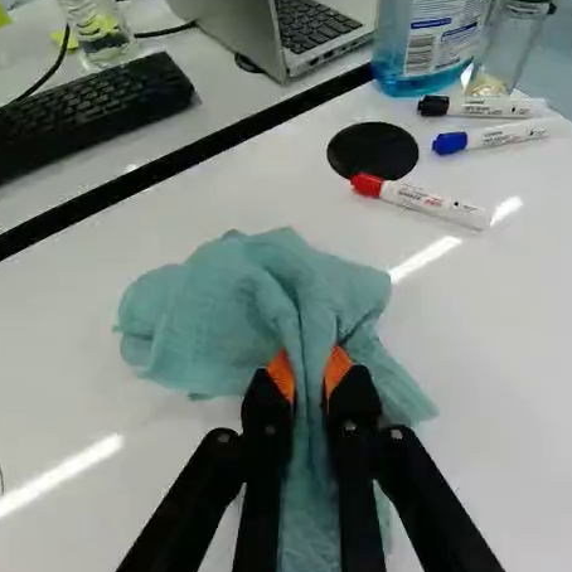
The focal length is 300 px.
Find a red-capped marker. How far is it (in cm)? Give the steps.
Location: (431, 202)
Edges: (351, 179), (489, 220)
Size in pixels = sqrt((489 - 351)^2 + (220 - 179)^2) = 144 px
True size ≈ 12.1 cm
Distance from the camera = focal length * true size / size in pixels = 300 * 12.1 / 144 = 25.2 cm
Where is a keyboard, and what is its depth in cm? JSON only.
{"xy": [48, 120], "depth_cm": 30.3}
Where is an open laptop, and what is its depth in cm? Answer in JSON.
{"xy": [324, 32], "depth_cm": 36.2}
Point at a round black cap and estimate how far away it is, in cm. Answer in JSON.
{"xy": [373, 150], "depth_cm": 29.7}
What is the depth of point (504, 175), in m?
0.27
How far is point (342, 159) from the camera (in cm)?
29.6
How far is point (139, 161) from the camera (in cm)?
31.2
